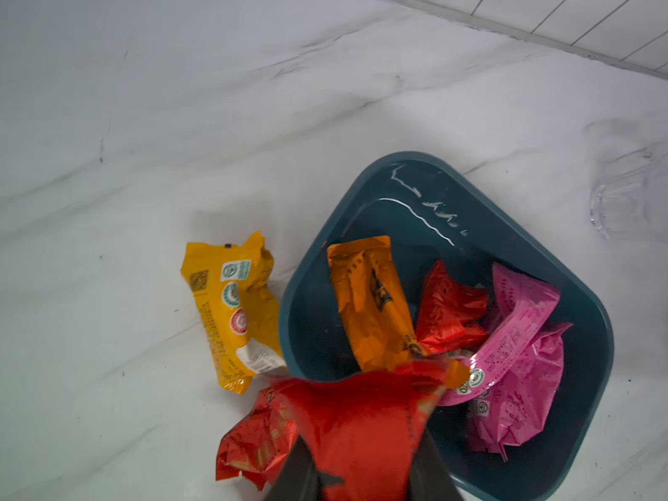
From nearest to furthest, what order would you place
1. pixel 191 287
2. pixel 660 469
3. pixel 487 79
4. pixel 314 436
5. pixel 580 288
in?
1. pixel 314 436
2. pixel 191 287
3. pixel 580 288
4. pixel 487 79
5. pixel 660 469

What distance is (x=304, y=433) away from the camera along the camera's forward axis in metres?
0.07

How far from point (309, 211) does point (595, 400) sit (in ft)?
0.84

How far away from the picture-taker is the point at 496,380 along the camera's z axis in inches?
8.03

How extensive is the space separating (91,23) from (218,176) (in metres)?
0.13

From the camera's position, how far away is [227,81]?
221 millimetres

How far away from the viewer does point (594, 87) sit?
29.5 cm

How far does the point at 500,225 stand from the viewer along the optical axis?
0.19 meters

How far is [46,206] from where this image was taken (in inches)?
7.79

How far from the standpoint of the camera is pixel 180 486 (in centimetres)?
21.1

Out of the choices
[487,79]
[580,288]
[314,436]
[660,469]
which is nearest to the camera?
[314,436]

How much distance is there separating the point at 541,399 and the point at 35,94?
41.6 centimetres

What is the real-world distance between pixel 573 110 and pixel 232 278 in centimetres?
37.3

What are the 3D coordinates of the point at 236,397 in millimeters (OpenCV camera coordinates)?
(-73, 105, 218)

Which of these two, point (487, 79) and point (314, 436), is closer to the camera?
point (314, 436)

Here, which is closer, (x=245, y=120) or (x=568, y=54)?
(x=245, y=120)

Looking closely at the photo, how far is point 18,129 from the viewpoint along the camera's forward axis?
0.20 metres

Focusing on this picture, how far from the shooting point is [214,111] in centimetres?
21.9

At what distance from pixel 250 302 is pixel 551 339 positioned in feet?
0.75

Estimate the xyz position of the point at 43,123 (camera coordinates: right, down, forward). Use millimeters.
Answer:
(-195, -80, 198)

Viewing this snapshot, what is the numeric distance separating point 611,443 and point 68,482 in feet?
1.61

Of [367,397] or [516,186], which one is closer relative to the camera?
[367,397]

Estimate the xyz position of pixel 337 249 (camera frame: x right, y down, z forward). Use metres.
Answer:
(0.003, -0.001, 0.199)
